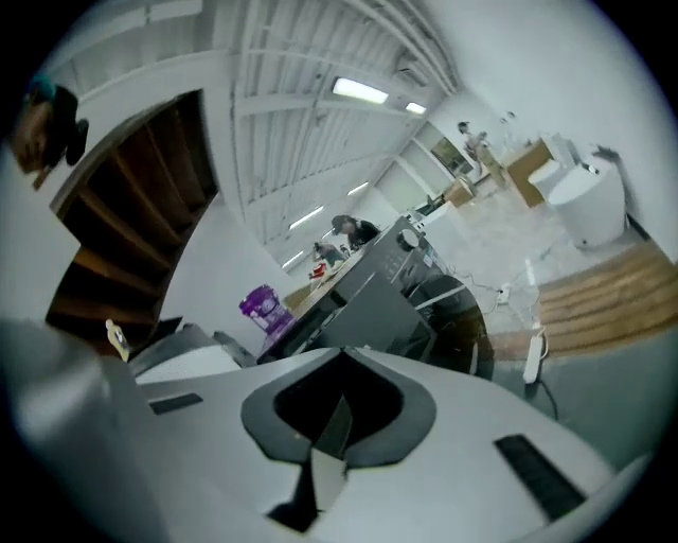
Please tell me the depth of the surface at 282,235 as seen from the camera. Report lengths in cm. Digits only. 433.6
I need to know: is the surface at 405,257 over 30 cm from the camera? yes
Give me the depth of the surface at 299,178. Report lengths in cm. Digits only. 285.3
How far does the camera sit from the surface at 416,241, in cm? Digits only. 45.8
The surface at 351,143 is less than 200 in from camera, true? yes
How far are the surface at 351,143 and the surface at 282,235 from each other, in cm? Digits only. 294.7
